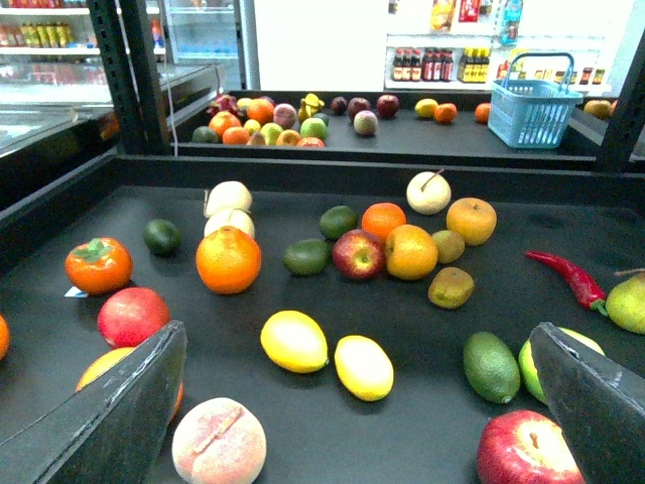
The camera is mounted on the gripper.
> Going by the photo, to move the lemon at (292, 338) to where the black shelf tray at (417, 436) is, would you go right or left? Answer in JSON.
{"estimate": "right"}
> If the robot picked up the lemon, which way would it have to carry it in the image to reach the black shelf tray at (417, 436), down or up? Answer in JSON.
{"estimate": "down"}
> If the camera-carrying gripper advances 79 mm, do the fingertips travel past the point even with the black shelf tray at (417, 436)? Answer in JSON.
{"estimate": false}
